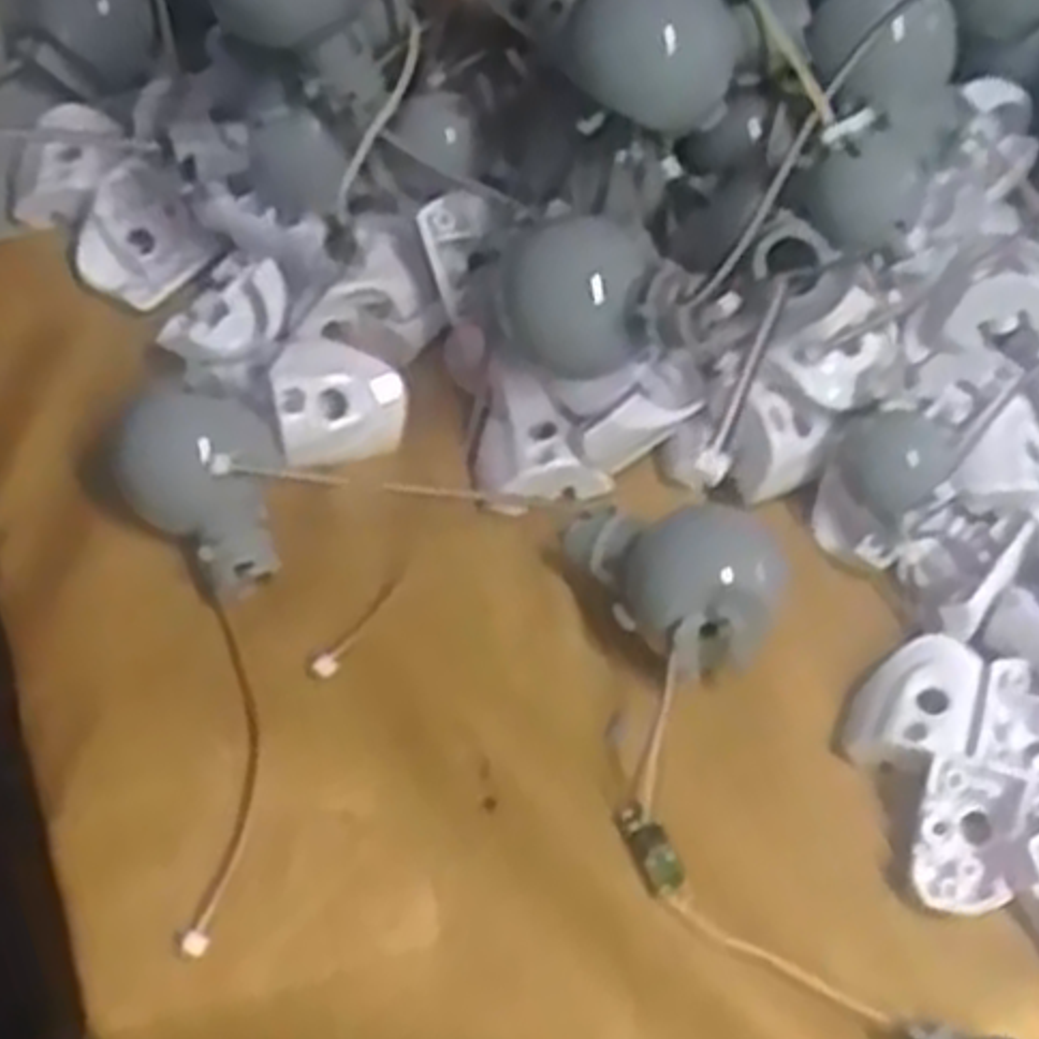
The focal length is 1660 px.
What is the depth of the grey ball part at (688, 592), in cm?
38.0
